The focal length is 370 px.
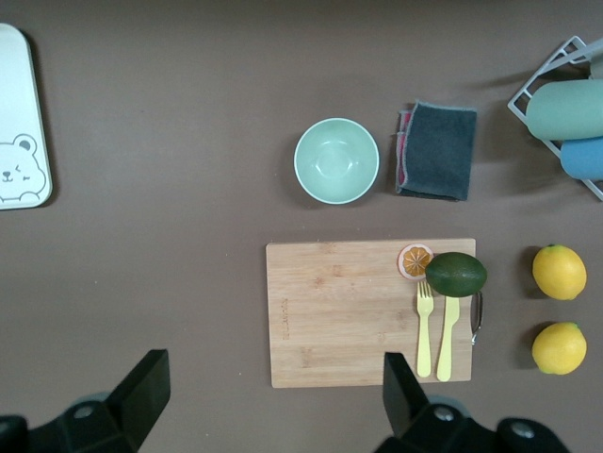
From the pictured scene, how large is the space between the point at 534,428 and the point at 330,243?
0.47 metres

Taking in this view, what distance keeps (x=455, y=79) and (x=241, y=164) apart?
0.35 m

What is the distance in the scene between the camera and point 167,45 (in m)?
0.55

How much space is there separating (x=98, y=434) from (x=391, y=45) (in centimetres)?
59.2

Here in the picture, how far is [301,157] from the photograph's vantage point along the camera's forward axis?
1.740 ft

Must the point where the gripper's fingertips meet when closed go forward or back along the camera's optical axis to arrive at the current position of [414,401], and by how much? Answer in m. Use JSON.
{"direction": "back", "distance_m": 0.050}

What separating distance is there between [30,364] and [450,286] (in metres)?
0.68

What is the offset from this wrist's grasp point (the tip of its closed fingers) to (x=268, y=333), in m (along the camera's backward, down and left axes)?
(-0.433, 0.113, 0.047)

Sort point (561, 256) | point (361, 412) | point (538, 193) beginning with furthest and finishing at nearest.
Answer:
point (361, 412)
point (538, 193)
point (561, 256)

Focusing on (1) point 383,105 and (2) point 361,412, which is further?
(2) point 361,412

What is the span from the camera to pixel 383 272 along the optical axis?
0.57 metres

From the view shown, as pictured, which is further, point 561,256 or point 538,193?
point 538,193

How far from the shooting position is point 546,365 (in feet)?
1.83

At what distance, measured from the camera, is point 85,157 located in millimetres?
563

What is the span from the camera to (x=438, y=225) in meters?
0.58

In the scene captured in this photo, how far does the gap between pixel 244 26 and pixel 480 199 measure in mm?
452

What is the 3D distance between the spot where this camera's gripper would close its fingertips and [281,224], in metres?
0.42

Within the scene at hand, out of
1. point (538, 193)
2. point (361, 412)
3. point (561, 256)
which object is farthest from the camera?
point (361, 412)

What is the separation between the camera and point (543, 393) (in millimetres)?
611

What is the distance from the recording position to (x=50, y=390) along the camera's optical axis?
1.981ft

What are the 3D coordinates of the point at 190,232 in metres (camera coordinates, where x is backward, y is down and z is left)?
(-0.578, 0.007, 0.179)

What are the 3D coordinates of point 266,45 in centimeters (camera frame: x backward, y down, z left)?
(-54.8, -27.5, 5.6)

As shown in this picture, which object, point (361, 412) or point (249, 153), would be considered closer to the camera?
point (249, 153)

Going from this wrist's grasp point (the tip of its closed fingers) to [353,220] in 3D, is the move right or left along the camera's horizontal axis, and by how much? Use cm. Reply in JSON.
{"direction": "right", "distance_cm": 9.0}

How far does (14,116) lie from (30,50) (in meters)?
0.10

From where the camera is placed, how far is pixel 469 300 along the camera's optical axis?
0.58 metres

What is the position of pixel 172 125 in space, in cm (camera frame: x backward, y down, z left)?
(-55.9, -15.8, 20.1)
